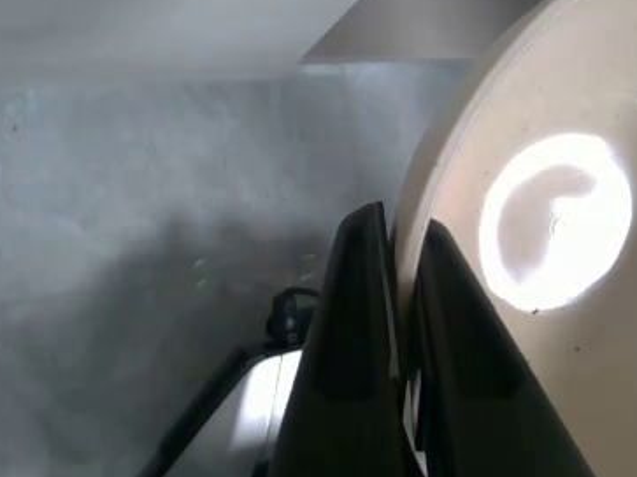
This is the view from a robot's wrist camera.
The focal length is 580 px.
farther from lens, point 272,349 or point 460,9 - point 460,9
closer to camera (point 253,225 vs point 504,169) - point 504,169
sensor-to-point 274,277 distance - 763 mm
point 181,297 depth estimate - 726 mm
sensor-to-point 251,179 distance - 745 mm
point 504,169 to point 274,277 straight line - 629 mm
